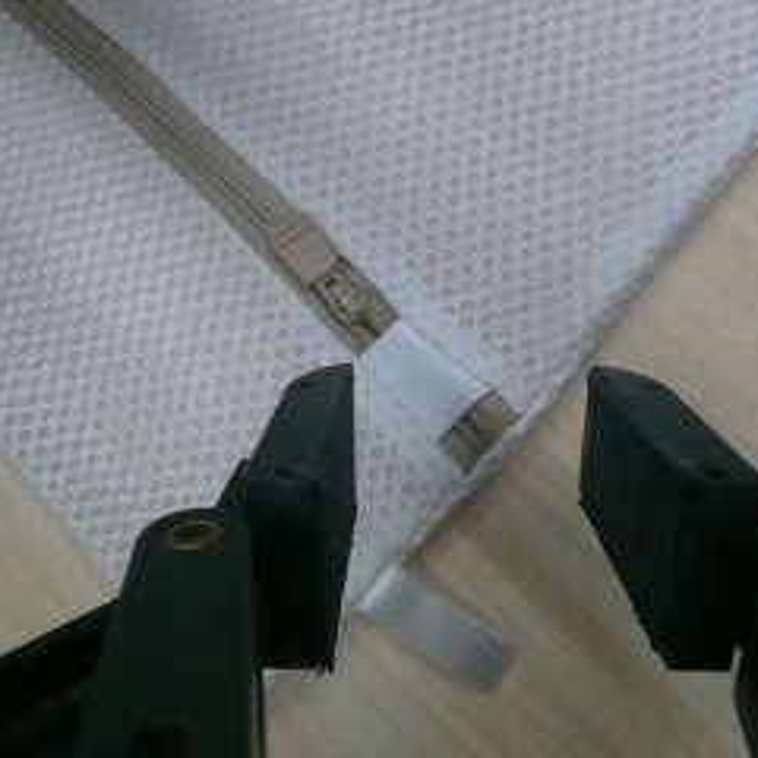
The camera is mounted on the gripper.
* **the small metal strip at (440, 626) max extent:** 0.031 metres
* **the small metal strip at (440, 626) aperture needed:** 0.012 metres
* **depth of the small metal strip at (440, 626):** 0.140 metres
